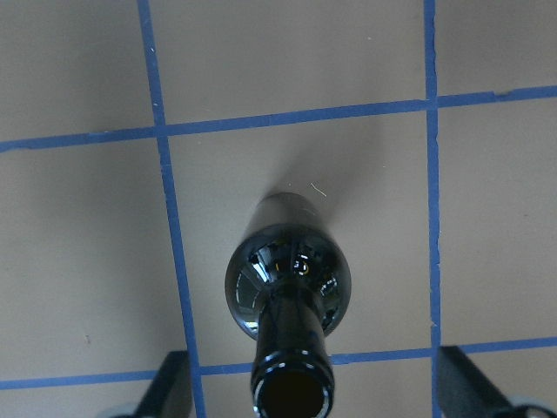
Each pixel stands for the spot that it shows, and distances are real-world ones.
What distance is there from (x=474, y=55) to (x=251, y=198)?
0.758 feet

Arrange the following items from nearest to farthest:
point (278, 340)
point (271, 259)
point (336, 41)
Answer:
1. point (278, 340)
2. point (271, 259)
3. point (336, 41)

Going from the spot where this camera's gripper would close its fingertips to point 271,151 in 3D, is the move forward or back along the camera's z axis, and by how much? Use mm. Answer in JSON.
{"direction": "forward", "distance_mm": 203}

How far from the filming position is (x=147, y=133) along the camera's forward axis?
1.187 ft

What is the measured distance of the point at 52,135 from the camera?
36.3 cm

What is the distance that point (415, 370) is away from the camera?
40.2 centimetres

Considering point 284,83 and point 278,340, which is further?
point 284,83

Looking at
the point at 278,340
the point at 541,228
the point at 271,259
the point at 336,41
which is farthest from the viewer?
the point at 541,228

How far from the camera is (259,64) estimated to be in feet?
1.146

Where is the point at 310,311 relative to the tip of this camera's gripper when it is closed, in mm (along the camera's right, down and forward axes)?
(1, -15, 15)

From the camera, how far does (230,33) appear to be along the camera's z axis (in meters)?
0.345

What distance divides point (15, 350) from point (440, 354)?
43.0 cm

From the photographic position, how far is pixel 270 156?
364mm

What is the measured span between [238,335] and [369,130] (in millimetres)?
233

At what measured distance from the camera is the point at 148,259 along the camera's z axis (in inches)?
15.11

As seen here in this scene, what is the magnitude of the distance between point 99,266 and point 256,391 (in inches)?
12.00

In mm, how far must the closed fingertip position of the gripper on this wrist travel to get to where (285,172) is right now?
226

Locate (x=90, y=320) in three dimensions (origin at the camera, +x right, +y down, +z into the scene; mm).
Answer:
(-191, 112, 397)

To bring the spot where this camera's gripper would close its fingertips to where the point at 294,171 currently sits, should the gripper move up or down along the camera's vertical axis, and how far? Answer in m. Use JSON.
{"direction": "up", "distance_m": 0.091}

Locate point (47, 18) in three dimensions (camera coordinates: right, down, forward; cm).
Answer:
(-20.4, -16.2, 34.5)

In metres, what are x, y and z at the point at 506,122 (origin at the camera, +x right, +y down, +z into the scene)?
(0.198, -0.075, 0.355)

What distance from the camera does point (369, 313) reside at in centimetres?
39.1

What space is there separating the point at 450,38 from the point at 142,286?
1.179ft

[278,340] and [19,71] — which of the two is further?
[19,71]

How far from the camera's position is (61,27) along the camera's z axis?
1.135ft

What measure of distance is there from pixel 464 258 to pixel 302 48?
24.3cm
